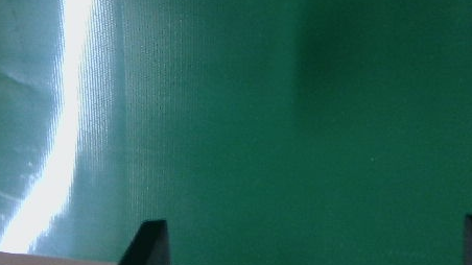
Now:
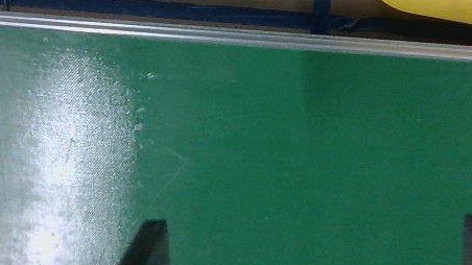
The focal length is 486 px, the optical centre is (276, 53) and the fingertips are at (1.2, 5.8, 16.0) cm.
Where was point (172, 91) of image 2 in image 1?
[157, 15]
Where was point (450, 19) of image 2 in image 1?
out of view
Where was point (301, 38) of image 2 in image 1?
out of view
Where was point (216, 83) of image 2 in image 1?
[206, 6]
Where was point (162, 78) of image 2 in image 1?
[145, 0]
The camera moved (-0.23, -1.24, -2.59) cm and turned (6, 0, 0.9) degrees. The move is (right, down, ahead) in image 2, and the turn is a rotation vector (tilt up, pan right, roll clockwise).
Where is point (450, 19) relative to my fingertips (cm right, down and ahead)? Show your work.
In image 1: out of view, so can't triangulate
Depth ≈ 24.6 cm
Right of the camera = (x - centre x) * depth / focal length = (450 - 276) * 24.6 / 486 = 8.8 cm
Down from the camera = (y - centre y) * depth / focal length = (19 - 53) * 24.6 / 486 = -1.7 cm
Offset = (right, down, depth) - fingertips = (8.8, -1.7, 24.6) - (1.2, 5.8, 16.0) = (7.6, -7.5, 8.6) cm
Would closing now pinch that exact spot? no
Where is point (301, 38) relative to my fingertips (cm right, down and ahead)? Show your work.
In image 1: out of view, so can't triangulate
Depth ≈ 22.0 cm
Right of the camera = (x - centre x) * depth / focal length = (301 - 276) * 22.0 / 486 = 1.1 cm
Down from the camera = (y - centre y) * depth / focal length = (38 - 53) * 22.0 / 486 = -0.7 cm
Offset = (right, down, depth) - fingertips = (1.1, -0.7, 22.0) - (1.2, 5.8, 16.0) = (-0.1, -6.5, 6.0) cm
Would closing now pinch that exact spot? no
